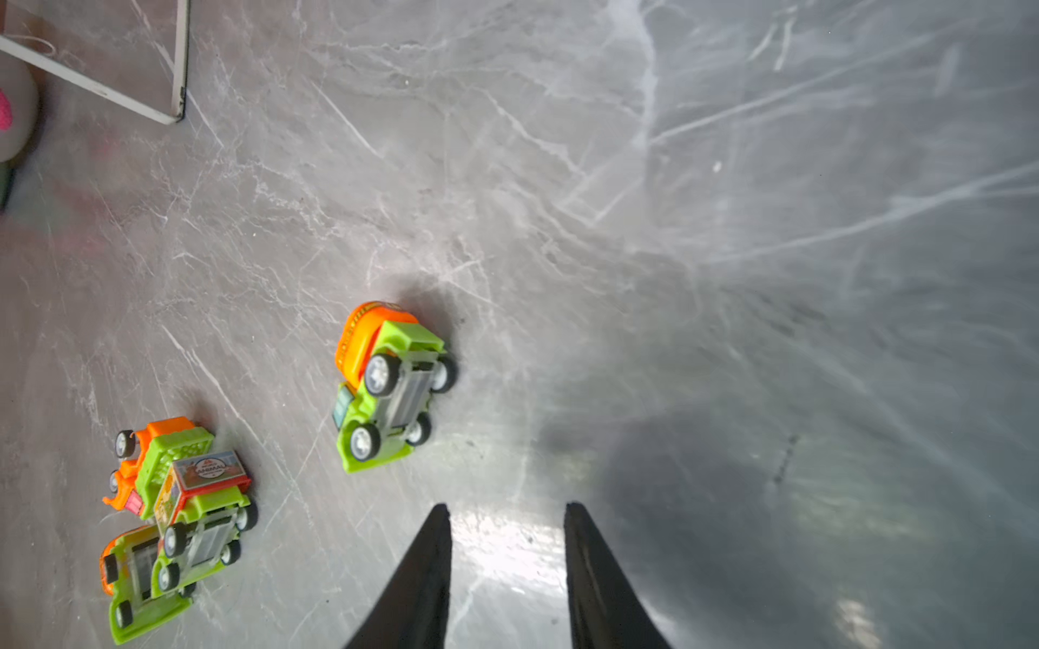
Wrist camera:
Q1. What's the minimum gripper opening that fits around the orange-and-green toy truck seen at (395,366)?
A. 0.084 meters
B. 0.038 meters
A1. B.

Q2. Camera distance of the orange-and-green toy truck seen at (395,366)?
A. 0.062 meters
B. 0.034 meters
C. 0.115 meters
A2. C.

